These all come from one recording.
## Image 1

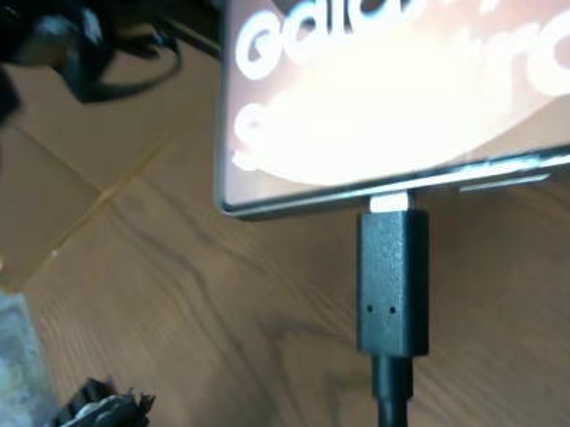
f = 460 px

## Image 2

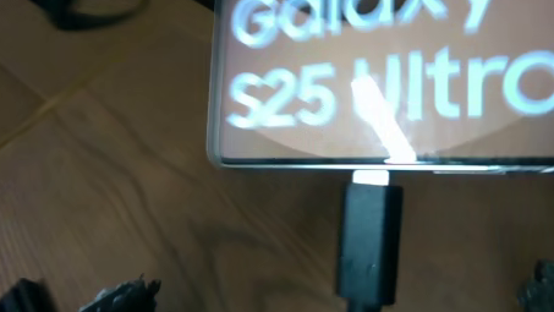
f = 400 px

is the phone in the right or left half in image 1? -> right
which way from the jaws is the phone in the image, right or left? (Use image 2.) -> right
